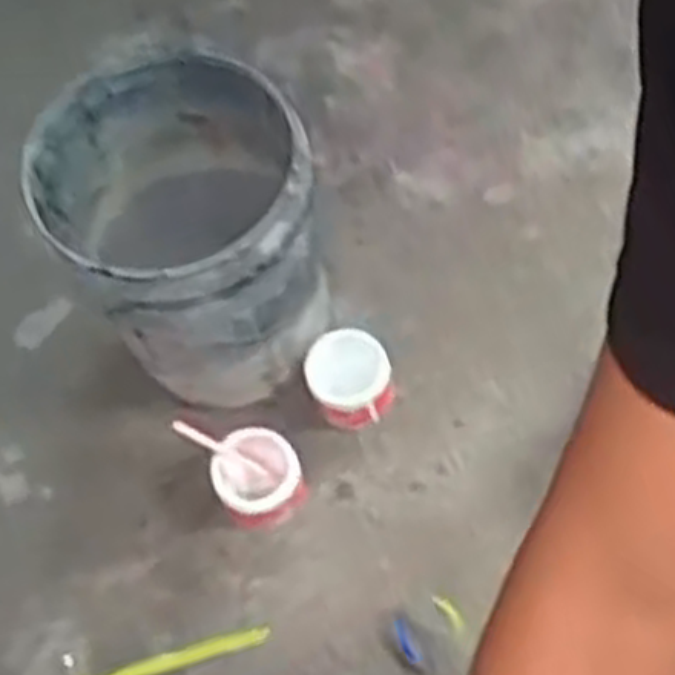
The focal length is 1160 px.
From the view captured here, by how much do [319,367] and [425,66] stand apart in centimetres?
55.9

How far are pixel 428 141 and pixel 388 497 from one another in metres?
0.567

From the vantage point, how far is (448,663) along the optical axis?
1395 millimetres

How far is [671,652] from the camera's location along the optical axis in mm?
389

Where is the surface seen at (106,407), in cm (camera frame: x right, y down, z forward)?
(-31.6, 9.8, 163.2)

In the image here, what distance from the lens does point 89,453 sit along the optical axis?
5.205ft

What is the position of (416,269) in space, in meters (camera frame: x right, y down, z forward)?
(0.114, -0.097, 1.667)

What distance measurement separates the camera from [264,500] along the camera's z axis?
1.464 m

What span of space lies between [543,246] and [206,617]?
0.693 meters

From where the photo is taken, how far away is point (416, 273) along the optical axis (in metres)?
1.664

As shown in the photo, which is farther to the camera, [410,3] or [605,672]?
[410,3]

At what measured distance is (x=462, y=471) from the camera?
1.527 meters

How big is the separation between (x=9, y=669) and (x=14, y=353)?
44.7 cm

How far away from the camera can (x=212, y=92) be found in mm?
1427

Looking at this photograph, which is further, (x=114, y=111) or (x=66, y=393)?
(x=66, y=393)

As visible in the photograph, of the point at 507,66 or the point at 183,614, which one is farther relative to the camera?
the point at 507,66

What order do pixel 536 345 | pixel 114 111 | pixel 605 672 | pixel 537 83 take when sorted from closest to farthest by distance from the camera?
pixel 605 672 → pixel 114 111 → pixel 536 345 → pixel 537 83

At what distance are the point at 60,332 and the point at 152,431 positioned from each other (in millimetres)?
217

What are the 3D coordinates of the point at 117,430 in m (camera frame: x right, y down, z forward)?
(-0.298, 0.128, 1.606)

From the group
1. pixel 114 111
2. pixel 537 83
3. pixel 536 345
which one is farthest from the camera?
pixel 537 83

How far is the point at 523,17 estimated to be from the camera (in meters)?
1.828

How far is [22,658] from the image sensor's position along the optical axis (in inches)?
58.67

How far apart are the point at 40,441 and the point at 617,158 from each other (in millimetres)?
890
